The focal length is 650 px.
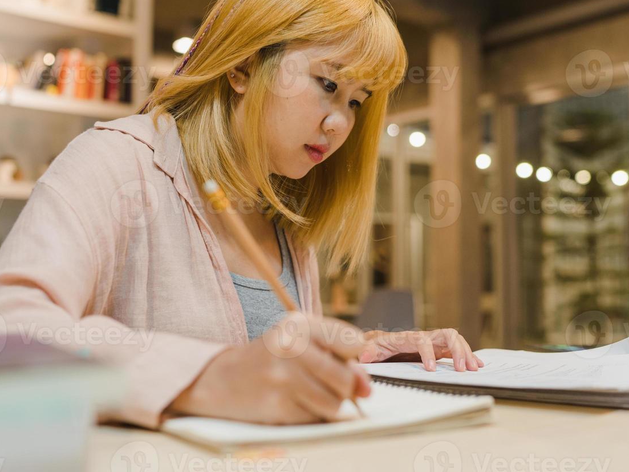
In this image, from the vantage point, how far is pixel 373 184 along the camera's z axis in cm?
143

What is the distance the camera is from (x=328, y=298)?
20.0ft

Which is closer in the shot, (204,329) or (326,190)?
(204,329)

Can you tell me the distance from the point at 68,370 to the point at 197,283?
2.26 ft

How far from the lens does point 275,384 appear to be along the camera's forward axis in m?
0.52

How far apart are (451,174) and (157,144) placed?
421 centimetres

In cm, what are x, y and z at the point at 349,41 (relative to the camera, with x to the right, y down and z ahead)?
(6, -33, 111)

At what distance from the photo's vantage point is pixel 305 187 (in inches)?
55.7

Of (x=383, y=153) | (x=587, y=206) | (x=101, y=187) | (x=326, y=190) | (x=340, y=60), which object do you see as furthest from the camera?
(x=383, y=153)

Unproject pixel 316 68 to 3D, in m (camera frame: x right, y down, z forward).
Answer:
(0.00, -0.28, 1.10)

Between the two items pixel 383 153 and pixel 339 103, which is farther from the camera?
pixel 383 153

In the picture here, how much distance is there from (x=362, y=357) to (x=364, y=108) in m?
0.53

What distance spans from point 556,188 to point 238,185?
14.4ft

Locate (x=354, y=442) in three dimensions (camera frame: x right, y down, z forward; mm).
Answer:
(32, 162, 514)

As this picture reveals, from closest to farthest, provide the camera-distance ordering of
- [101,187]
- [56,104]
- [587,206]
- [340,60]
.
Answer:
[101,187]
[340,60]
[56,104]
[587,206]

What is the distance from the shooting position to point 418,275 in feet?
19.5

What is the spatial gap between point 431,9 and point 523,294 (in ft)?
7.70

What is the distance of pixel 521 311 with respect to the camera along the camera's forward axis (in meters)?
5.21

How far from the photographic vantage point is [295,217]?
1.17 m

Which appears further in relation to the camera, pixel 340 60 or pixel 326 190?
pixel 326 190

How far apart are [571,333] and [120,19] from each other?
3858 mm

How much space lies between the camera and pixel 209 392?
1.79ft

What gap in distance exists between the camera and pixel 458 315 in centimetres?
489
